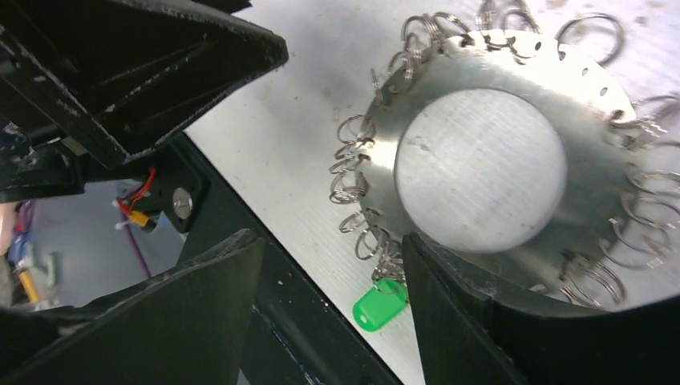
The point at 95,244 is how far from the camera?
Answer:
I'd say 47.1 centimetres.
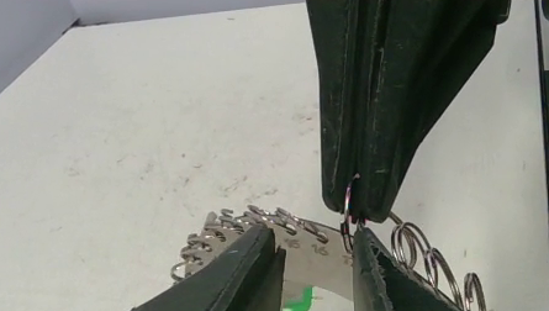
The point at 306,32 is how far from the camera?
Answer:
I'd say 67.7 centimetres.
